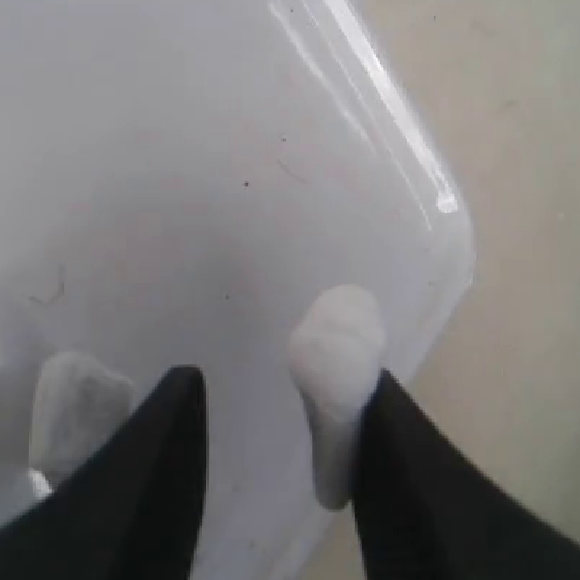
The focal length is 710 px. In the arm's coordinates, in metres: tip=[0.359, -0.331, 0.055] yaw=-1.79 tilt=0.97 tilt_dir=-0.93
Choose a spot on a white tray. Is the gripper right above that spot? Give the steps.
White tray: pixel (113, 135)
Spot straight below the gripper: (285, 417)
Offset right in the image: about -0.003 m
Offset up in the image: about 0.071 m
Image right, in the arm's axes = (cos(yaw), sin(yaw)) = (cos(-1.79), sin(-1.79)) = (-0.217, -0.976)
Image up, in the arm's axes = (-sin(yaw), cos(yaw)) = (0.976, -0.217)
Move = offset right * image right + offset up * image up = -0.003 * (-0.217, -0.976) + 0.071 * (0.976, -0.217) = (0.070, -0.012) m
Goal = tip + move = (0.359, -0.331) + (0.070, -0.012) = (0.429, -0.343) m
Length of the move = sqrt(0.070^2 + (-0.012)^2) = 0.071 m
Lined up (within 0.02 m)? 0.071 >= 0.02, so no
